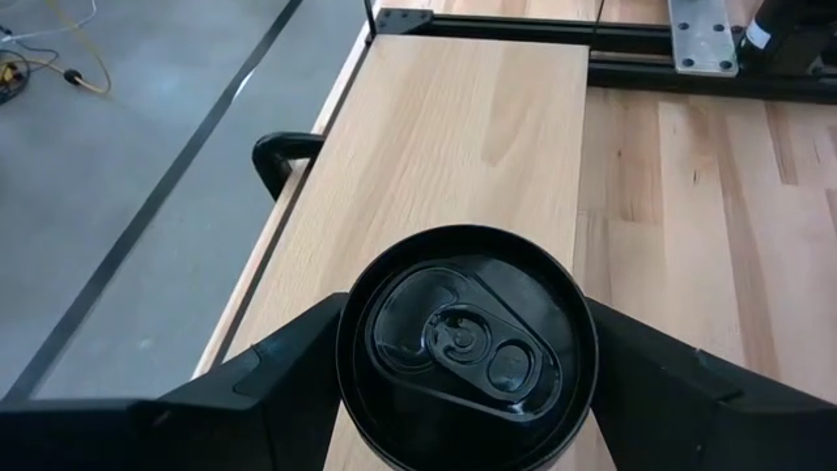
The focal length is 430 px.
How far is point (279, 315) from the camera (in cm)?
26.5
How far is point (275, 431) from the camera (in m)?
0.062
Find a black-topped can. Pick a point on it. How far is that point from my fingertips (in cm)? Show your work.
Where the fingertips would meet: pixel (461, 313), depth ≈ 11.0 cm
Black-topped can: pixel (468, 351), depth ≈ 8.7 cm
Ahead = object depth - fingertip depth = 8.7 - 11.0 = -2.3 cm
Right of the fingertips ≈ -0.1 cm
Down from the fingertips ≈ 0.4 cm
Total distance = √(ahead² + right² + down²) = √((-2.3)² + (-0.1)² + 0.4²) = 2.3 cm
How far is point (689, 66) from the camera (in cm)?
37.9
